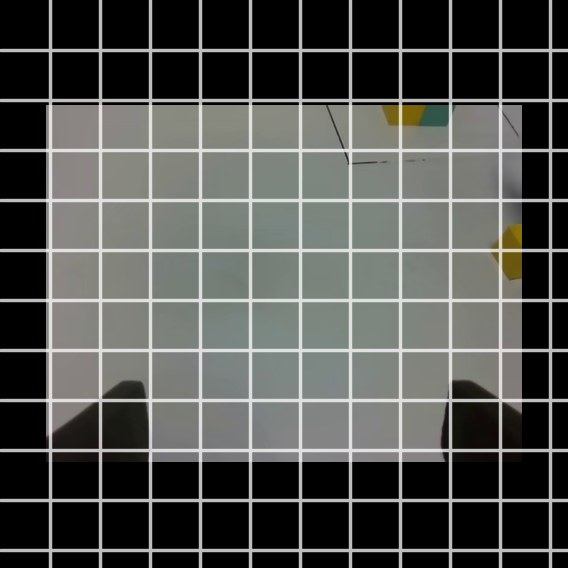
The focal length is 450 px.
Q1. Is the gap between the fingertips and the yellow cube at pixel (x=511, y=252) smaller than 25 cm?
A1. No.

